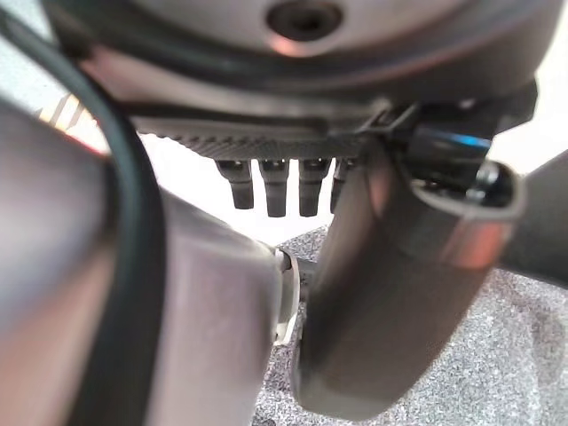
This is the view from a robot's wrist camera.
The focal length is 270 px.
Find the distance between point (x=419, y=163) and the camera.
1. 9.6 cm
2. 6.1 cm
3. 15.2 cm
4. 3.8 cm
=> 2
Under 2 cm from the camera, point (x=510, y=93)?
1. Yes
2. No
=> 2
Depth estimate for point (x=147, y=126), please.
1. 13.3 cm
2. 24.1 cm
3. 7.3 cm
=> 3
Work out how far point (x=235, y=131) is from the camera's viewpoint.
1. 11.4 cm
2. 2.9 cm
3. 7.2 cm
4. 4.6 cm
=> 3
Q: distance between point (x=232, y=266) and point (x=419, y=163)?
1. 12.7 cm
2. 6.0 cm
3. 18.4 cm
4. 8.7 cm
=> 2
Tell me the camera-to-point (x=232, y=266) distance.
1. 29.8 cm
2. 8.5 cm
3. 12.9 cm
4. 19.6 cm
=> 2
